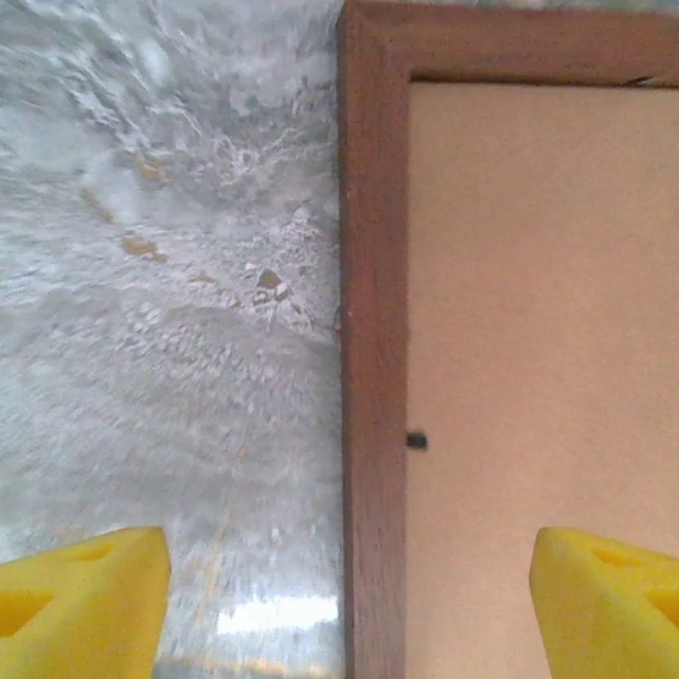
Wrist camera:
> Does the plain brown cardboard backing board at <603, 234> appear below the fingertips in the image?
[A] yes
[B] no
[B]
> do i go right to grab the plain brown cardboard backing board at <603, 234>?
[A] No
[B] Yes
[B]
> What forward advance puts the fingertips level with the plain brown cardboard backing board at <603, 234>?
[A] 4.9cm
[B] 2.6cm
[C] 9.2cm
[C]
